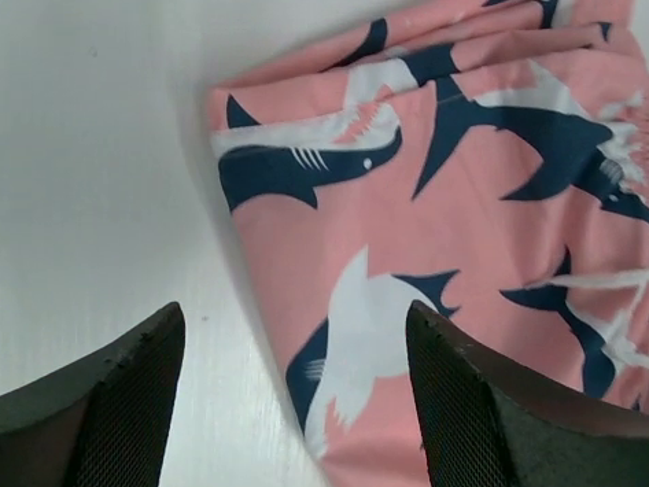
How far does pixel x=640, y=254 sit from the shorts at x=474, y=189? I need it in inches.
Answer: 3.8 in.
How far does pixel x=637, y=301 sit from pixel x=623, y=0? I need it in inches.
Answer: 6.1 in.
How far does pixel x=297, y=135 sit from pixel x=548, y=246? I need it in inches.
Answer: 5.7 in.
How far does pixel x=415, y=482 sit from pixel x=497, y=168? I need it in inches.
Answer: 6.1 in.
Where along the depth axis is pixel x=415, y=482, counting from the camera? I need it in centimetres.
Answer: 25.8 cm.
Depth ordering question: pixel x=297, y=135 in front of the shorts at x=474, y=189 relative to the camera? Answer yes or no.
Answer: Yes.
